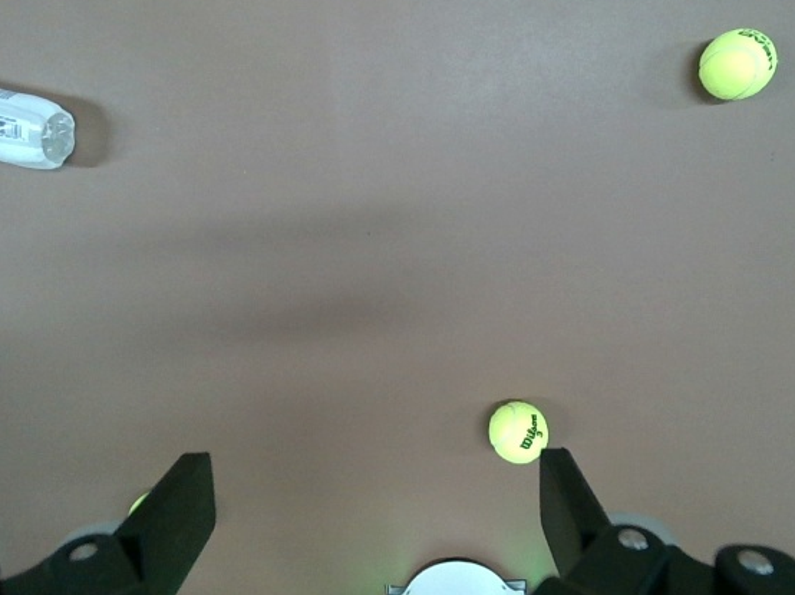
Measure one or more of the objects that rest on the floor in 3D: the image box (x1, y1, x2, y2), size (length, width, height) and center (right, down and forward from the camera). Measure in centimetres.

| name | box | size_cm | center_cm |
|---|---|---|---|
| yellow tennis ball | [699, 29, 778, 100] | [6.4, 5.9, 6.1] | [33.0, -23.0, 52.7] |

